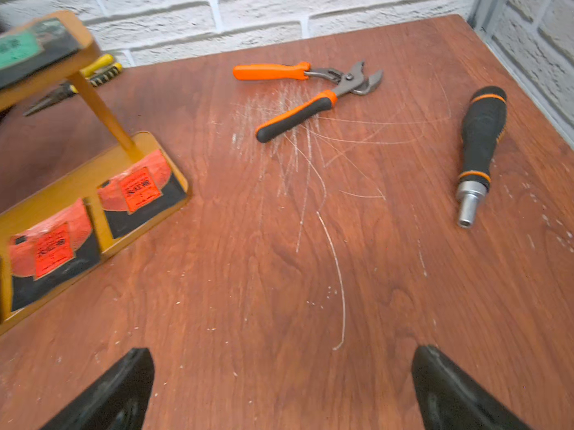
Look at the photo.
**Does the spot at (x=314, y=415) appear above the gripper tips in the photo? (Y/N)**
N

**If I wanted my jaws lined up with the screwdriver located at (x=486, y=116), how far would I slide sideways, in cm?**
20.0 centimeters to the right

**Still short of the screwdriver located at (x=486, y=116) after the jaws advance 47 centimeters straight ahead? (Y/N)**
N

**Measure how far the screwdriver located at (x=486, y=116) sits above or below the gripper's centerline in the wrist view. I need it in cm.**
4.2 centimeters up

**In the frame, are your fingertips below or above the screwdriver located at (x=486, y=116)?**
below

